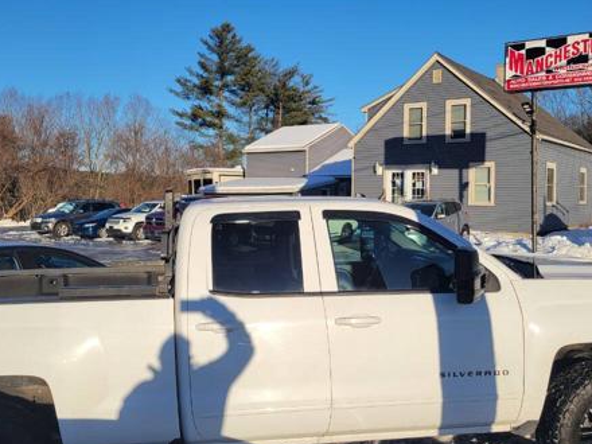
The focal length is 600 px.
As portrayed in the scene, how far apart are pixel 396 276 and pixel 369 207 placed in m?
0.57

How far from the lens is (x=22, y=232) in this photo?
29.8 metres

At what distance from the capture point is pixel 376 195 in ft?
93.0

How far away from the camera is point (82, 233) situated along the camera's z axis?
25.7 meters

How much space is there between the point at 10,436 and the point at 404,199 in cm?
2420

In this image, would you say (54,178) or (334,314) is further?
(54,178)

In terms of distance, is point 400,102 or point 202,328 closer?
point 202,328

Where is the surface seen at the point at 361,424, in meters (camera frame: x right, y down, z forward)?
(0.39, 1.22, 3.65)

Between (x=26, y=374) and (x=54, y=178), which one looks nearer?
(x=26, y=374)

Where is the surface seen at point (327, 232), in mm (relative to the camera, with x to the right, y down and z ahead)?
(197, 62, 3724)

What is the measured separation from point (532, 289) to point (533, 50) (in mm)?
18597

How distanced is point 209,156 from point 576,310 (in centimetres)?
5172

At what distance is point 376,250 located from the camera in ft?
13.7

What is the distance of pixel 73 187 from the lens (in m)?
41.6

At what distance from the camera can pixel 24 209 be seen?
129 feet

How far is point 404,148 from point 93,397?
26.1 meters

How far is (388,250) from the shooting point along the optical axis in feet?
13.8

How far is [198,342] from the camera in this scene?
11.2 ft

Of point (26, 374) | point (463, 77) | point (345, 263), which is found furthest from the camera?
point (463, 77)

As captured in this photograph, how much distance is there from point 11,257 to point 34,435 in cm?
279

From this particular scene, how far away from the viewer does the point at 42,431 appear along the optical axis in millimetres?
3440

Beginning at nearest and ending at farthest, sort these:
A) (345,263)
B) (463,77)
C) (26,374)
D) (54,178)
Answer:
(26,374), (345,263), (463,77), (54,178)

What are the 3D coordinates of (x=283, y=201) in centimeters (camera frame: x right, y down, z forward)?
(-8, -14, 388)
